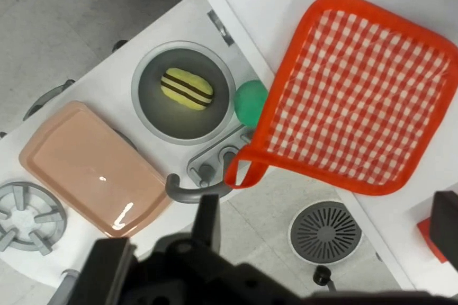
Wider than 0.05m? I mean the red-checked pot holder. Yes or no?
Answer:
Yes
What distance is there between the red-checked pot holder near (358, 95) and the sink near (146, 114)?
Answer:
0.454m
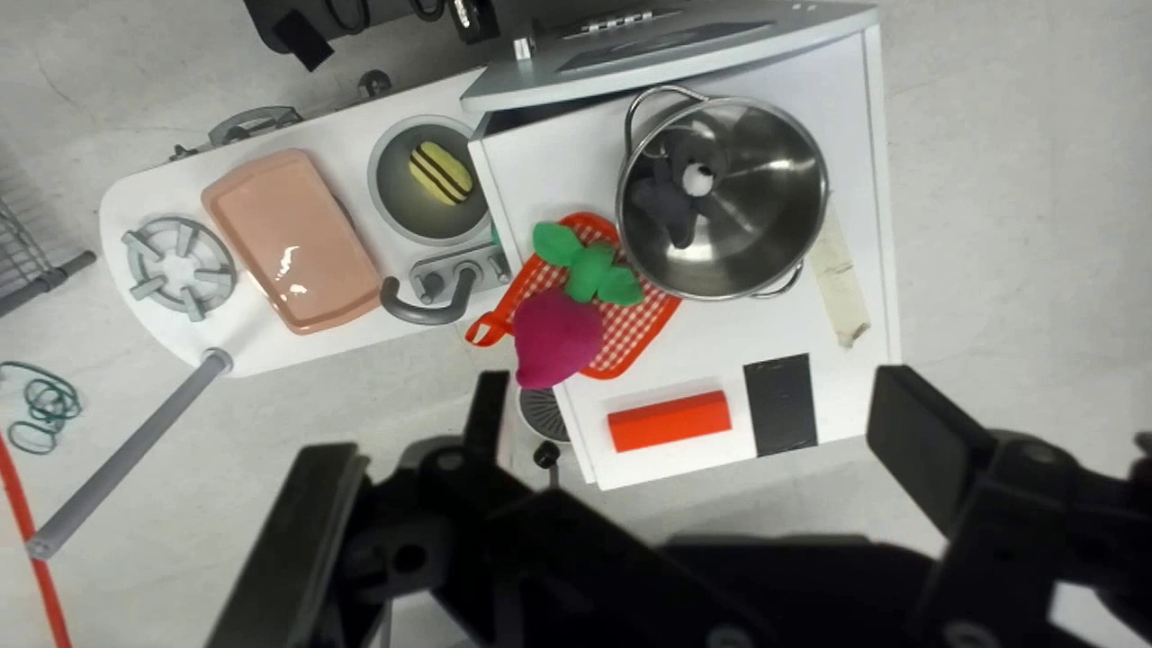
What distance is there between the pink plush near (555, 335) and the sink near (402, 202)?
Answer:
0.476m
